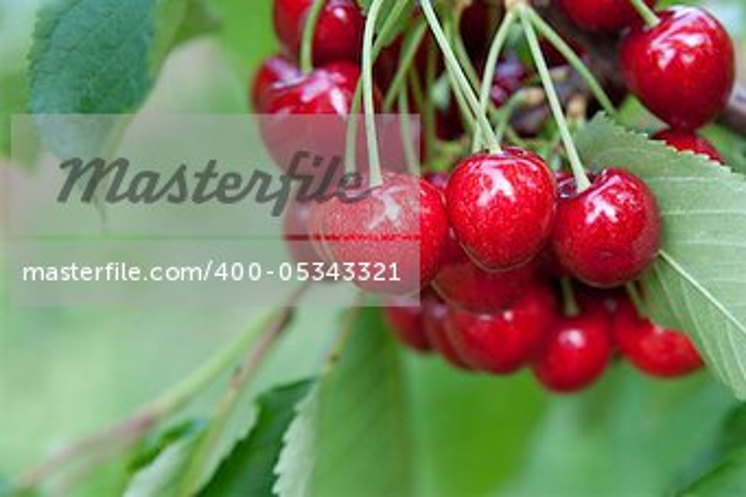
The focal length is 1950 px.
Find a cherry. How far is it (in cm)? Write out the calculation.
Location: (386, 230)
Endpoints: (311, 222), (447, 239)
Apparent size = √((447 − 311)² + (239 − 222)²) = 137 px
True size ≈ 2.3 cm
Distance from the camera = focal length × true size / apparent size = 1950 × 2.3 / 137 = 32.7 cm
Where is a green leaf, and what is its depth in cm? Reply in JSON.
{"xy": [718, 261], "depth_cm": 33.0}
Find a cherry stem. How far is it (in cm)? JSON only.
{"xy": [368, 75], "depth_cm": 32.0}
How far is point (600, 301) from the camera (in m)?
0.382
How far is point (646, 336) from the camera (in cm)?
37.4
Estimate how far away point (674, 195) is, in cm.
33.4
